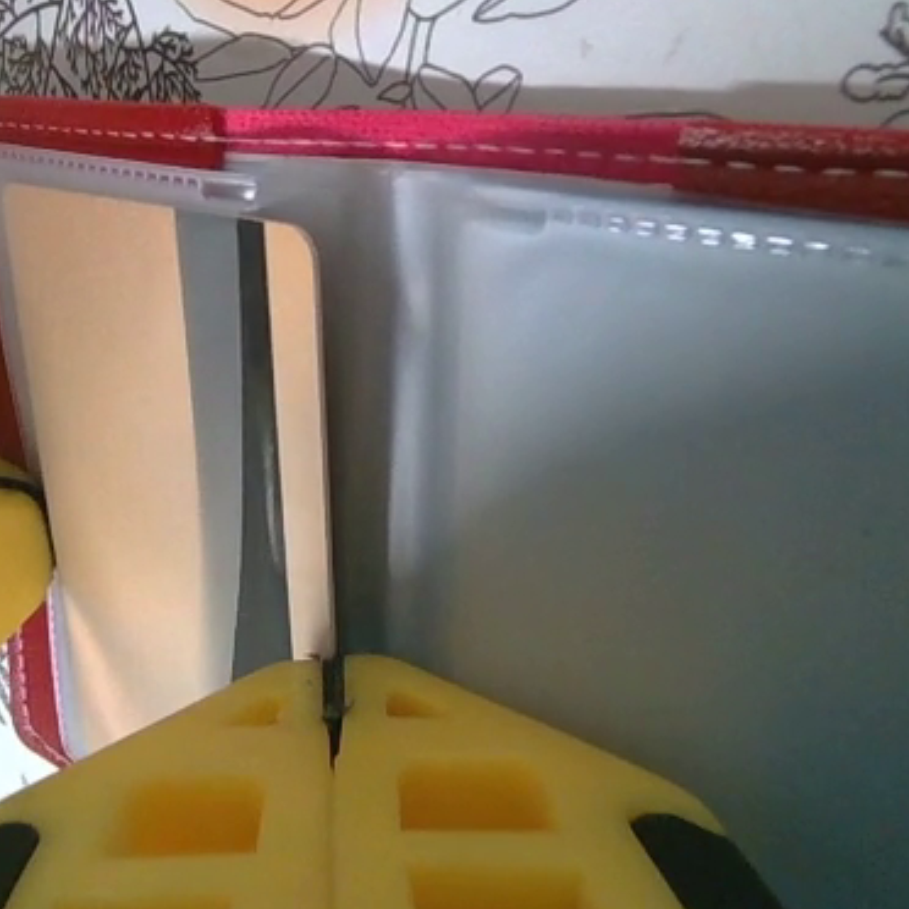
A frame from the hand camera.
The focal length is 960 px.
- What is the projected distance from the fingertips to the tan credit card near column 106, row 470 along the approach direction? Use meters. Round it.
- Close to 0.03 meters.
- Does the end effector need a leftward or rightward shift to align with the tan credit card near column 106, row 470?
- From what I can see, left.
